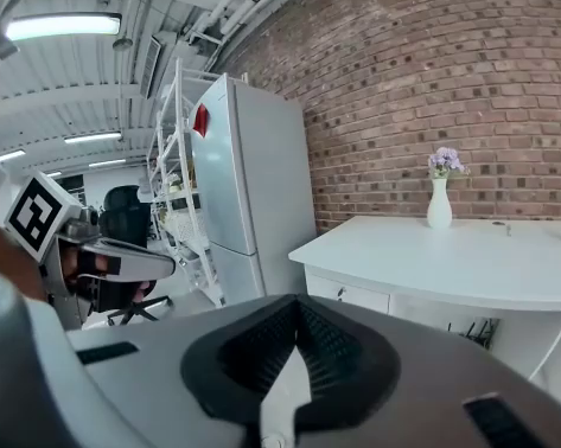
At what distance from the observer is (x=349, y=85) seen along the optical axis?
2.682 ft

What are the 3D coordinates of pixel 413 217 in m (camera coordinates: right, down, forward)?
(0.687, -0.023, 0.786)

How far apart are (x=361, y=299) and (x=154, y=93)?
347.5 cm

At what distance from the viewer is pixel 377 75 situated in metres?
0.69

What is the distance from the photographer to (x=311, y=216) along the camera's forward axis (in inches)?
45.99

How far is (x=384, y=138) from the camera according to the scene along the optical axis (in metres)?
0.78

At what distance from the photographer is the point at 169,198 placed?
5.662 ft

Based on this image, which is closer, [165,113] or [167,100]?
[167,100]

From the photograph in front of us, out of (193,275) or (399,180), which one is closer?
(399,180)

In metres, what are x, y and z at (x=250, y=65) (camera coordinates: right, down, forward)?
(-0.318, -1.488, 1.337)

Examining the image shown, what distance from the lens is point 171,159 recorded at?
5.650 ft

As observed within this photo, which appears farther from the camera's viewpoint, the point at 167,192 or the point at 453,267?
the point at 167,192

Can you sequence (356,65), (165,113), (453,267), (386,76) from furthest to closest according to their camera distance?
(165,113), (356,65), (386,76), (453,267)

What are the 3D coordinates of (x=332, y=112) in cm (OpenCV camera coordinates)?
(31.1, -68.8, 94.6)

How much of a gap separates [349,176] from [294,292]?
791 mm

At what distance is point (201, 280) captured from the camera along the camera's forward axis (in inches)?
63.05

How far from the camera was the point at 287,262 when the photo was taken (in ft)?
3.37

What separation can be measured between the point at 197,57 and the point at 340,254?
248.5cm

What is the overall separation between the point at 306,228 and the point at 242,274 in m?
0.48

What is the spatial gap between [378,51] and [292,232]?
1.15m

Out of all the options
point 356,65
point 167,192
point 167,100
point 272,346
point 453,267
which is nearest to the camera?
point 272,346

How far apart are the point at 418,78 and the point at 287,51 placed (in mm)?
997

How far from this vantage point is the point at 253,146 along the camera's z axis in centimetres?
80.2
